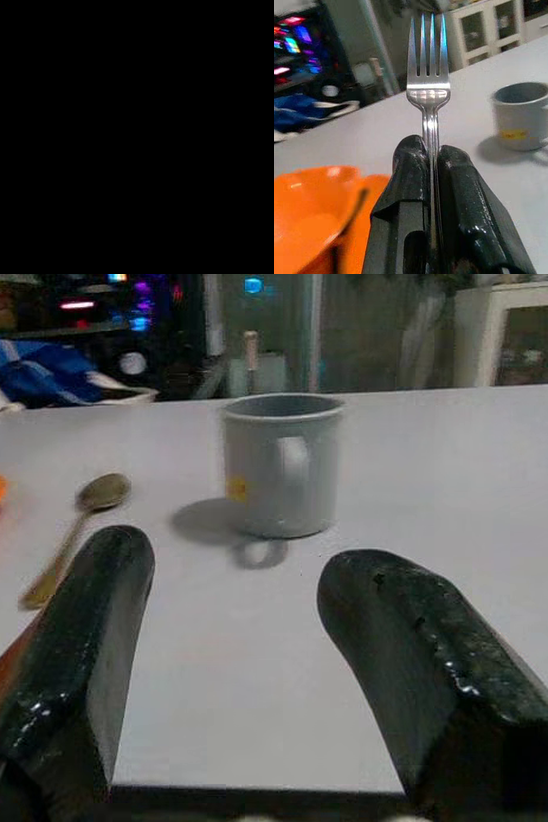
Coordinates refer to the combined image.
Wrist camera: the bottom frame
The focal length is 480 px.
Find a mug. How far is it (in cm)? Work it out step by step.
Position in the image: (282, 460)
Edge pixels: (224, 465), (338, 465)
Span in the image = 338 - 224 = 114 px
Actual span: about 7.2 cm
Depth = focal length * actual span / span in the image = 480 * 7.2 / 114 = 30.3 cm
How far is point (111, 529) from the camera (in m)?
0.097
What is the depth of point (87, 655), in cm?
6.1
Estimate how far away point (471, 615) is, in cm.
6.8
